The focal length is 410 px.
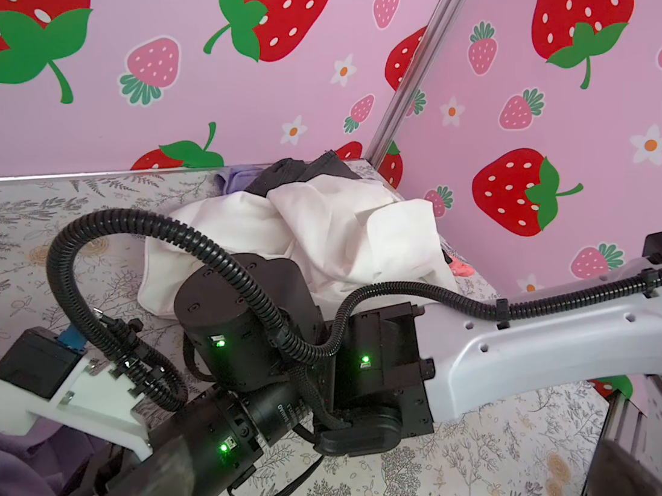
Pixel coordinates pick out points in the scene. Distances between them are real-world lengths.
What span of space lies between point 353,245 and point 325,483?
226 mm

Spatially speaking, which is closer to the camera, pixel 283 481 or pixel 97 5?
pixel 283 481

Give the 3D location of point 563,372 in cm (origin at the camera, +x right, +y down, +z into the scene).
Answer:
(14.6, 7.3, 23.6)

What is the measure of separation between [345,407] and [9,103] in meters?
0.481

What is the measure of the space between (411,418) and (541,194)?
2.093 ft

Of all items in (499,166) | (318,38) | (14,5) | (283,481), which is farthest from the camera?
(499,166)

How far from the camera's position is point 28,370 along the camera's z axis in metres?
0.240

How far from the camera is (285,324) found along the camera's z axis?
0.724ft

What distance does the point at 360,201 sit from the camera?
499 millimetres

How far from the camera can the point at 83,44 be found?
1.612 ft

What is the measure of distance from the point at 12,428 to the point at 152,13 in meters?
0.442

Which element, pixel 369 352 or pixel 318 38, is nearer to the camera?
pixel 369 352

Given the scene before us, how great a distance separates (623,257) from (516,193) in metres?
0.223

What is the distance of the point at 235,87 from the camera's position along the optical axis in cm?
64.5

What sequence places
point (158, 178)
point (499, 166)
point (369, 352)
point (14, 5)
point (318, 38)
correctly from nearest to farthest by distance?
point (369, 352), point (14, 5), point (158, 178), point (318, 38), point (499, 166)

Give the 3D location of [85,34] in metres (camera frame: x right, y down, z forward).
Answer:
(-0.264, -0.222, 0.486)

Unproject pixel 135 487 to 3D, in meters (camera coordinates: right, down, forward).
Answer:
(-0.035, 0.041, 0.083)

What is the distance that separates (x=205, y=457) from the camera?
224mm

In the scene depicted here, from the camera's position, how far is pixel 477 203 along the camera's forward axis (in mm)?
838

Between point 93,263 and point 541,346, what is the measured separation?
1.547 feet

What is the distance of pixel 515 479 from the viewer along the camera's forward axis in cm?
49.7

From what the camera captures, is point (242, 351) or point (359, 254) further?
point (359, 254)

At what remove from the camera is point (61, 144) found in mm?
550
